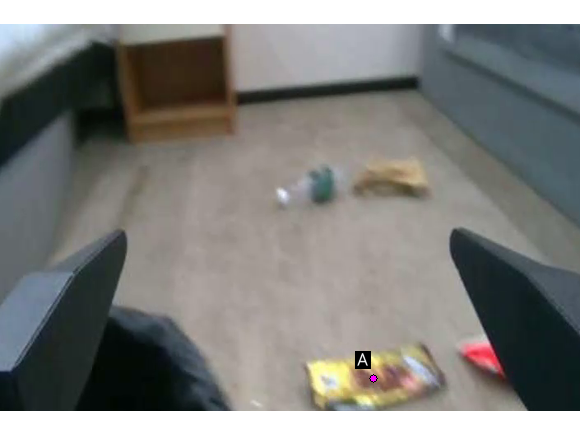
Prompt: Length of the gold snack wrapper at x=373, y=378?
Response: 0.205 metres

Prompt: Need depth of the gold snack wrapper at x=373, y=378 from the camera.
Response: 0.613 metres

